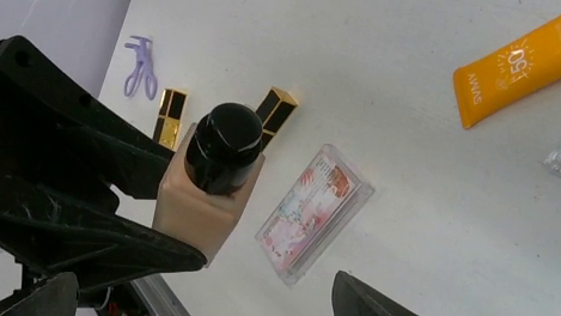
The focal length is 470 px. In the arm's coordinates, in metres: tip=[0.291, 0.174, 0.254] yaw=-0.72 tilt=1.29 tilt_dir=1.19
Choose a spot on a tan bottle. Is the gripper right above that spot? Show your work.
Tan bottle: at (209, 178)
Where the gripper would land: (496, 314)
Error right in the picture ~ 0.001 m
Error up in the picture ~ 0.033 m
Picture right, in the arm's axes = (cos(yaw), sin(yaw)) = (cos(-0.72), sin(-0.72)) = (0.752, -0.659)
Picture up, in the arm's axes = (-sin(yaw), cos(yaw)) = (0.659, 0.752)
Move = error right * picture right + error up * picture up = 0.001 * (0.752, -0.659) + 0.033 * (0.659, 0.752) = (0.022, 0.024) m
Target = tip + move = (0.291, 0.174) + (0.022, 0.024) = (0.313, 0.198) m
Distance to move = sqrt(0.022**2 + 0.024**2) = 0.033 m
Lined up (within 0.02 m)? 0.033 >= 0.02, so no
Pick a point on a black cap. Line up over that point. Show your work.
Black cap: at (226, 143)
Where the gripper would land: (496, 314)
Error right in the picture ~ 0.018 m (measured parallel to the ground, though from here the point appears left of the landing spot)
Error up in the picture ~ 0.038 m
Picture right, in the arm's axes = (cos(yaw), sin(yaw)) = (cos(-0.72), sin(-0.72)) = (0.752, -0.659)
Picture up, in the arm's axes = (-sin(yaw), cos(yaw)) = (0.659, 0.752)
Move = error right * picture right + error up * picture up = 0.018 * (0.752, -0.659) + 0.038 * (0.659, 0.752) = (0.039, 0.017) m
Target = tip + move = (0.291, 0.174) + (0.039, 0.017) = (0.330, 0.191) m
Distance to move = sqrt(0.039**2 + 0.017**2) = 0.043 m
Lined up before moving (within 0.02 m)? 0.043 >= 0.02, so no
